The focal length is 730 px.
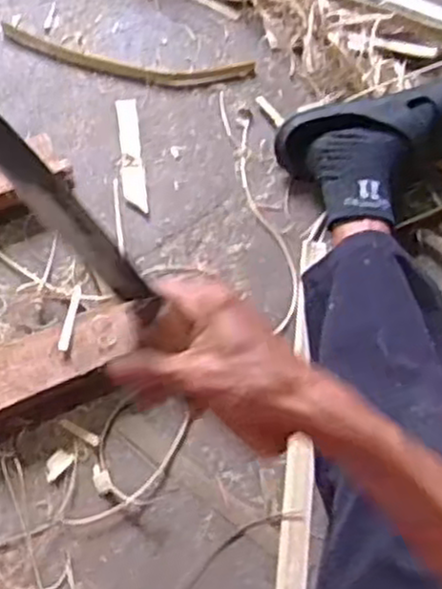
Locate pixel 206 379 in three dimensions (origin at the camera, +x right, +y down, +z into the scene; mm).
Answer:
(-9, 43, 410)

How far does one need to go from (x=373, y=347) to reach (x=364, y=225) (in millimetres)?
145

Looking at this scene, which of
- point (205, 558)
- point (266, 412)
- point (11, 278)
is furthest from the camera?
point (11, 278)

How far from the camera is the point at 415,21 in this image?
100.8cm

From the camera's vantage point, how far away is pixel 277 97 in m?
0.927

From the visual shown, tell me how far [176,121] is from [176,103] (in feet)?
0.099

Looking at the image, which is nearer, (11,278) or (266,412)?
(266,412)

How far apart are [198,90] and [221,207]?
0.591 ft

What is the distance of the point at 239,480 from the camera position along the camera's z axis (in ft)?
2.379

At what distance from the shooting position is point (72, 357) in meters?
0.696

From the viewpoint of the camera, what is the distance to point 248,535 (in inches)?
27.99

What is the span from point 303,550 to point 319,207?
342 millimetres

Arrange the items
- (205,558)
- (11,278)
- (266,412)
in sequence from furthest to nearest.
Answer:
(11,278), (205,558), (266,412)

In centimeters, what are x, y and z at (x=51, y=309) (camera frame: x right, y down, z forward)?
(-17.7, 1.5, 76.4)

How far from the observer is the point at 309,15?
3.086 ft

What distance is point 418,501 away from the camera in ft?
1.296

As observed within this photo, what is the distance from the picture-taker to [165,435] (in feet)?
2.401

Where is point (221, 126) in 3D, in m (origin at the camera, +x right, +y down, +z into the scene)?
(0.001, -0.208, 0.892)

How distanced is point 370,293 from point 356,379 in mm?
81

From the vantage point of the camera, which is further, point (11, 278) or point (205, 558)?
point (11, 278)

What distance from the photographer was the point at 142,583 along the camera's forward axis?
2.234 ft

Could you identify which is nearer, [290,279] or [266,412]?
[266,412]

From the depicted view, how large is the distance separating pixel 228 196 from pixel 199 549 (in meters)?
0.365
